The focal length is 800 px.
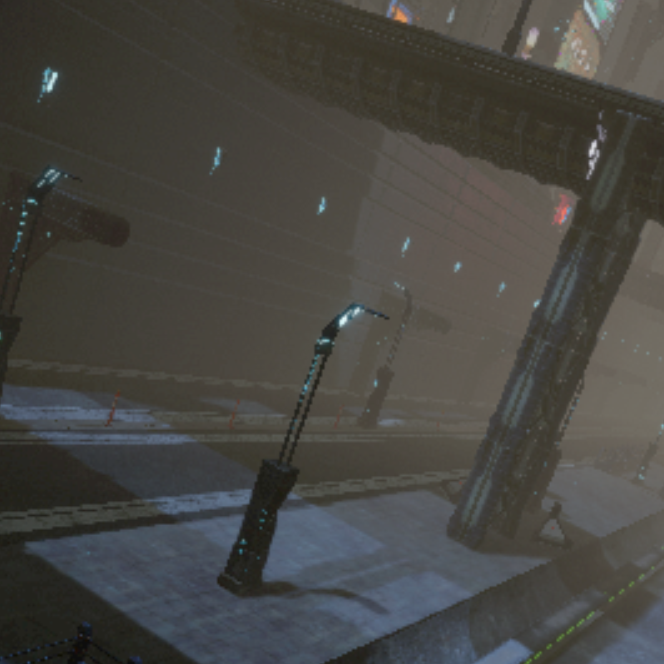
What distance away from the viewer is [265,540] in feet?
48.0

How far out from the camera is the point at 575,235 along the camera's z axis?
20.6m

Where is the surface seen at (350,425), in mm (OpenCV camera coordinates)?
(835, 3761, 31583)

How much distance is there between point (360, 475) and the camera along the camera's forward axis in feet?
81.9

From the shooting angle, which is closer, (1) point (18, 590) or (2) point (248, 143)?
(1) point (18, 590)

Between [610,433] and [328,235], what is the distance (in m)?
37.8

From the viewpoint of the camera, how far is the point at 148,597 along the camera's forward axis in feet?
44.5

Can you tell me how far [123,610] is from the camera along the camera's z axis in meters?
12.9

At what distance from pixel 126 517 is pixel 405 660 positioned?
6.14 meters

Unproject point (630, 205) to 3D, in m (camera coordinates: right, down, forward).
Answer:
(7.96, -3.33, 21.06)

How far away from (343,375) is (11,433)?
20.4m

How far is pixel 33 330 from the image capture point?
25.5 meters

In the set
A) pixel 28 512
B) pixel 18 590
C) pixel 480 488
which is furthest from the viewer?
pixel 480 488

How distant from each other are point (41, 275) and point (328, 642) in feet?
49.2

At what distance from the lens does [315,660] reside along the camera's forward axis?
42.6 feet

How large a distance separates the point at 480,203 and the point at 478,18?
31.8 feet

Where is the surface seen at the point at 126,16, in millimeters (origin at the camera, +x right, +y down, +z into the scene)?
(-4912, -7819, 24404)

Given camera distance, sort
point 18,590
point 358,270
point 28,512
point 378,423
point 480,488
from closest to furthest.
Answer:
1. point 18,590
2. point 28,512
3. point 480,488
4. point 378,423
5. point 358,270

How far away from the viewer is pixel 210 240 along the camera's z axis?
95.5ft

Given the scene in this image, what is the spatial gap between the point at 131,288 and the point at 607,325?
49996mm

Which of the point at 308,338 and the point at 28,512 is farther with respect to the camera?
the point at 308,338

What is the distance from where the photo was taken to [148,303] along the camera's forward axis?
28246 millimetres

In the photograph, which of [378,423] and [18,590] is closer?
[18,590]
